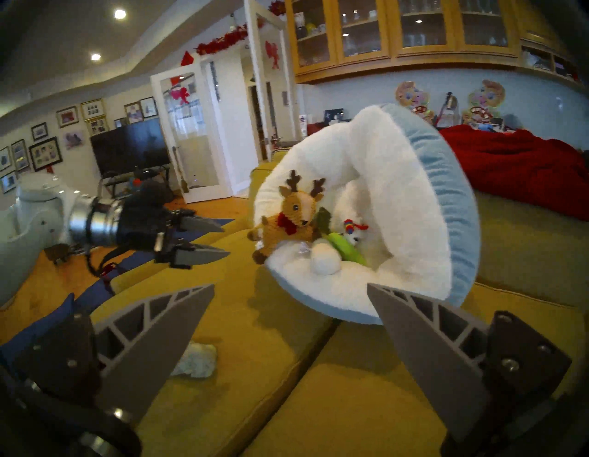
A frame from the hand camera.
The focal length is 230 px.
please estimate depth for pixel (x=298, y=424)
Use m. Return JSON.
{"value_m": 0.292}
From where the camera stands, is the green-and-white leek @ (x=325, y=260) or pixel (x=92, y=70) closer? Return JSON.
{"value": "green-and-white leek @ (x=325, y=260)"}
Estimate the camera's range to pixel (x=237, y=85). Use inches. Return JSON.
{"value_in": 123.2}
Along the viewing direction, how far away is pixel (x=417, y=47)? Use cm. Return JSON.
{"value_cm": 125.0}
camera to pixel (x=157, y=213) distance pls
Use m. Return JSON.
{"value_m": 0.314}
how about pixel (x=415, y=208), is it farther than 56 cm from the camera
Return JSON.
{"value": false}
